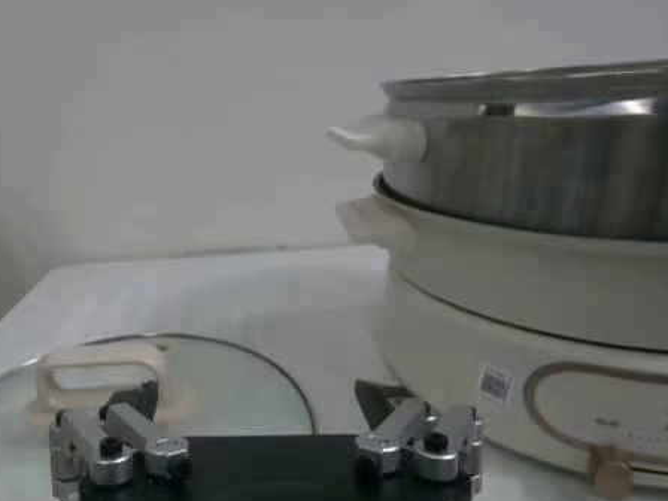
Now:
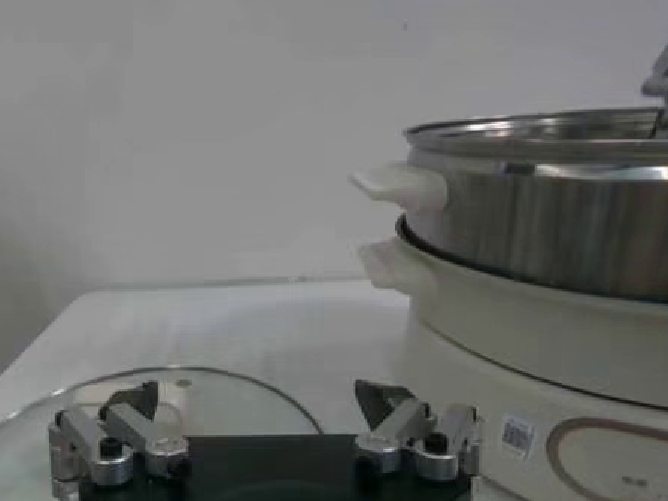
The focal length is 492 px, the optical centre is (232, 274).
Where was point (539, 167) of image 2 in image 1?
[517, 108]
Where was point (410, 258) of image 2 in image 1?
[388, 212]
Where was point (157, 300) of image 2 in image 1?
[134, 271]
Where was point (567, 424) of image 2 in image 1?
[543, 369]
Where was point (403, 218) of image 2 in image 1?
[381, 174]
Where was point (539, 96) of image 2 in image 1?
[515, 58]
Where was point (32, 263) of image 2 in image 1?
[3, 235]
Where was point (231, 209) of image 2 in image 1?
[208, 177]
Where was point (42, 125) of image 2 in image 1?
[9, 91]
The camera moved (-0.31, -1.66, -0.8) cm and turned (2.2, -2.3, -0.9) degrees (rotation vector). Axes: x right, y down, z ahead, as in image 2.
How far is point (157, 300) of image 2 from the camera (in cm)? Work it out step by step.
In image 1: (134, 271)
Lens distortion: small
Corrected for the turn = (134, 271) rotated by (-2.2, 2.3, 0.9) degrees = (154, 288)
Shift in y = 288 - 300 = -12 px
Pixels from centre = 288 - 274 = 14 px
Depth = (focal length × move down - pixels from centre × move ahead) / shift = (492 × (-1.66) - 14 × (-0.8)) / (-12) = (-816.72 - (-11.2)) / (-12) = -805.52 / (-12) = 67.1 cm
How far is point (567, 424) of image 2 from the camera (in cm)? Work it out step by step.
In image 1: (543, 369)
Lens distortion: small
Corrected for the turn = (543, 369) rotated by (-2.2, 2.3, 0.9) degrees = (572, 397)
Shift in y = 397 - 424 = -27 px
Pixels from centre = 397 - 274 = 123 px
Depth = (focal length × move down - pixels from centre × move ahead) / shift = (492 × (-1.66) - 123 × (-0.8)) / (-27) = (-816.72 - (-98.4)) / (-27) = -718.32 / (-27) = 26.6 cm
